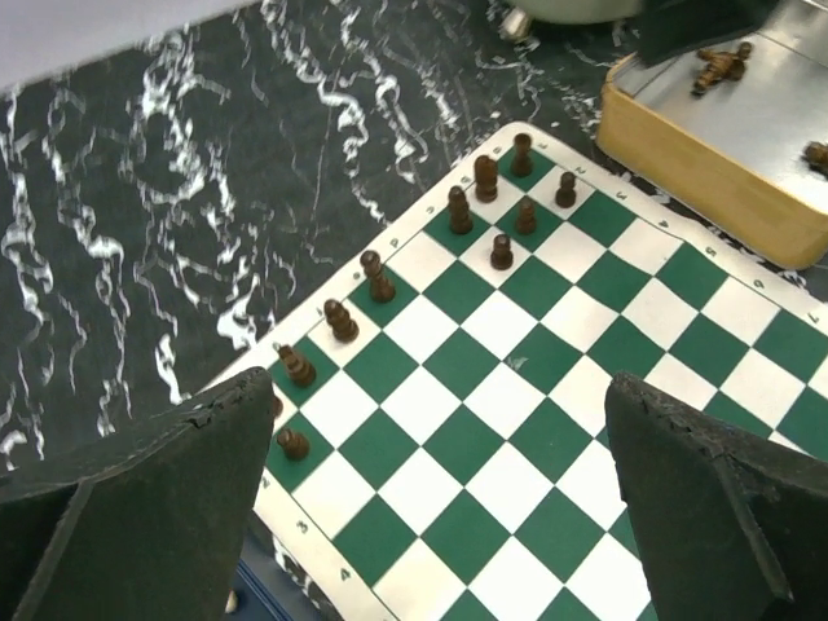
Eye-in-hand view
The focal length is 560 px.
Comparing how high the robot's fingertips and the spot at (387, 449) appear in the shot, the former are higher.
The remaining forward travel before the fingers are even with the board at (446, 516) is 3.3 cm.
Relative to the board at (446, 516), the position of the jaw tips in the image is higher.
